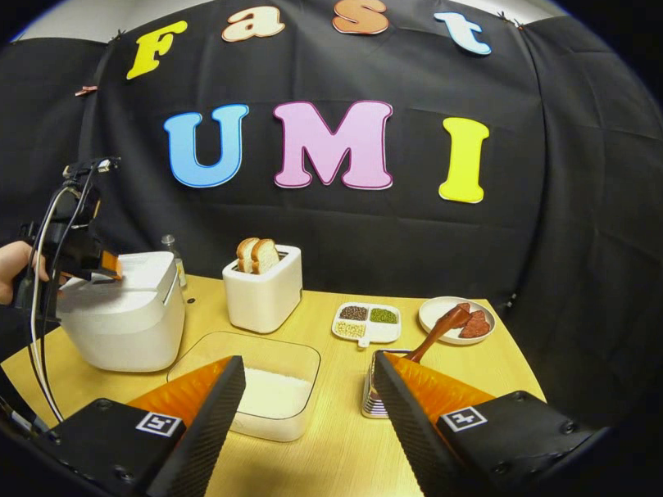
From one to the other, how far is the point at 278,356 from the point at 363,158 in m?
0.635

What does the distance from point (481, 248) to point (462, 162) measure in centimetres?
32.9

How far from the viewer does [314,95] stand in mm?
675

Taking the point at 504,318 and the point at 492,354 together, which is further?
the point at 504,318

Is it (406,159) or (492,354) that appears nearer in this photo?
(492,354)

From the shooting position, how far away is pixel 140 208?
0.756m

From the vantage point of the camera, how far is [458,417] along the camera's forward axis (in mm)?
67

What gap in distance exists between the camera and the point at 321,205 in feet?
2.574

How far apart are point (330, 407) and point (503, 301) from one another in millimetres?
850

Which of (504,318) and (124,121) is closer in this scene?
(124,121)

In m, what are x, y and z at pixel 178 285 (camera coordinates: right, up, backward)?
(-0.340, -0.096, -0.509)

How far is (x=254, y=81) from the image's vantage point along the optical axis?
2.161 feet

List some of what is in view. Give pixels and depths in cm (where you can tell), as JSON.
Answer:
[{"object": "chopstick holder", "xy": [371, 396]}, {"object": "wooden spoon", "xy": [436, 335], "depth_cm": 32.9}, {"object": "rice cooker", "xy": [125, 319], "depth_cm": 30.3}, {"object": "pale cable", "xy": [35, 307]}, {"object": "small clear bottle", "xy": [170, 246]}, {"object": "wooden table", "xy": [321, 466]}]

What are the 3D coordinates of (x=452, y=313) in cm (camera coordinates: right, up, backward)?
(17.2, -10.3, -33.2)

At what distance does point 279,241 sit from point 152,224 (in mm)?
488

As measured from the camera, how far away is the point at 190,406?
7.9cm

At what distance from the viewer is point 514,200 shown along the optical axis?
2.414ft

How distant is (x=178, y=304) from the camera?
47.9cm
